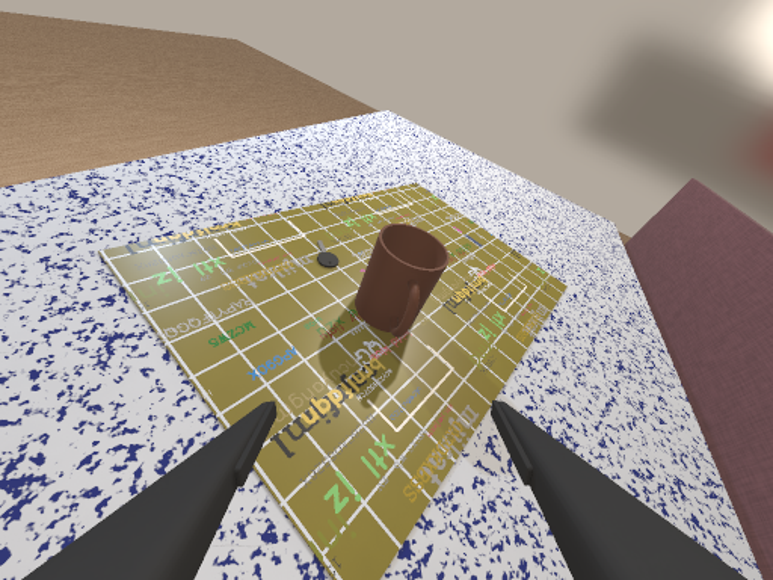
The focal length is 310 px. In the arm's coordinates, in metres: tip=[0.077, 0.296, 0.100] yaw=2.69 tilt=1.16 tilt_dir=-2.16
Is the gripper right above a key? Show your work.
Key: at (326, 257)
Going straight down, the gripper lands at: (298, 532)
Gap right in the picture ≈ -0.023 m, ignoring height (the point only appears right of the landing spot because of the viewpoint)
Gap up in the picture ≈ 0.290 m
Picture right, in the arm's axes = (cos(yaw), sin(yaw)) = (cos(2.69), sin(2.69)) = (-0.900, 0.436)
Picture up, in the arm's axes = (-sin(yaw), cos(yaw)) = (-0.436, -0.900)
Move = gap right × picture right + gap up × picture up = -0.023 × (-0.900, 0.436) + 0.290 × (-0.436, -0.900) = (-0.106, -0.271) m
Goal = tip + move = (0.077, 0.296) + (-0.106, -0.271) = (-0.029, 0.025) m
Distance to move = √((-0.106)² + (-0.271)²) = 0.291 m
Lined up (within 0.02 m)? 0.291 ≥ 0.02, so no
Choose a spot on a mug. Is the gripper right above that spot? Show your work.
Mug: at (396, 277)
Going straight down, the gripper lands at: (298, 532)
Gap right in the picture ≈ 0.045 m
Gap up in the picture ≈ 0.191 m
Picture right, in the arm's axes = (cos(yaw), sin(yaw)) = (cos(2.69), sin(2.69)) = (-0.900, 0.436)
Picture up, in the arm's axes = (-sin(yaw), cos(yaw)) = (-0.436, -0.900)
Move = gap right × picture right + gap up × picture up = 0.045 × (-0.900, 0.436) + 0.191 × (-0.436, -0.900) = (-0.124, -0.152) m
Goal = tip + move = (0.077, 0.296) + (-0.124, -0.152) = (-0.047, 0.144) m
Distance to move = √((-0.124)² + (-0.152)²) = 0.196 m
Lined up (within 0.02 m)? 0.196 ≥ 0.02, so no
